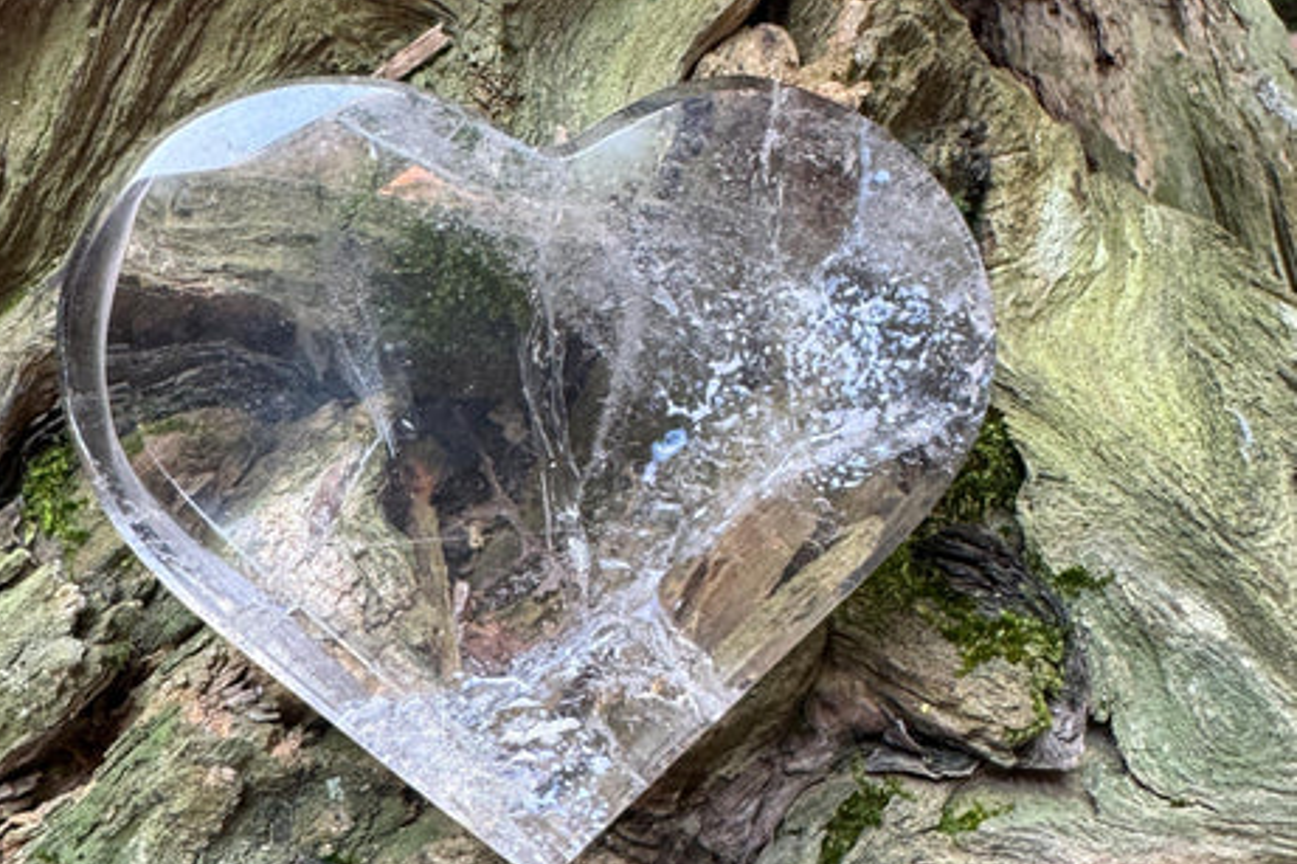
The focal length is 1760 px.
what depth is the polished crystal heart at <527, 412> at
In centimetres, please.
=> 14.4
